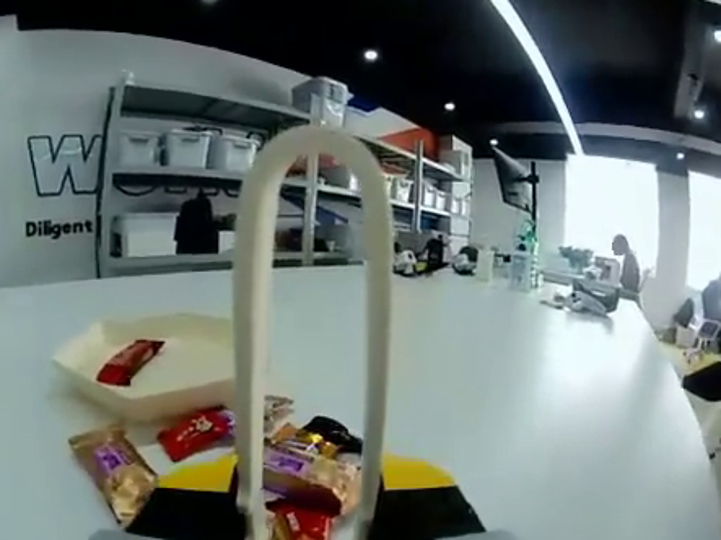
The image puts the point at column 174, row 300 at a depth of 0.57 m.
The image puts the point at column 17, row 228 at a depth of 1.40 m.
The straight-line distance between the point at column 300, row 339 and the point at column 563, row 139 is 5.71 m.
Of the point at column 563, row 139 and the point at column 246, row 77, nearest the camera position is the point at column 246, row 77.
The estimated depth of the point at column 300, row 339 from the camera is 0.43 m.
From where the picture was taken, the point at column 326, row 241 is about 2.90 m away.
